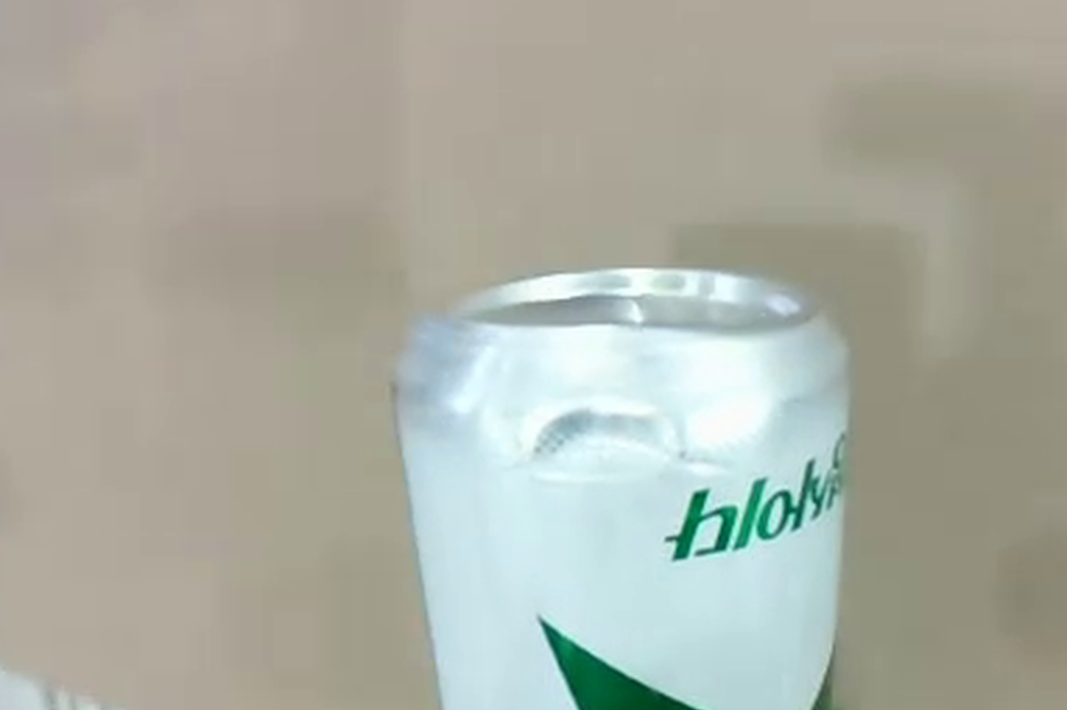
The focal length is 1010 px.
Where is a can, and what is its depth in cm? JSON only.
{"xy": [624, 434], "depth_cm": 8.8}
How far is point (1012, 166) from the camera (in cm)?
19.8
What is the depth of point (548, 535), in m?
0.090
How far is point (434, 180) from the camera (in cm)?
22.9
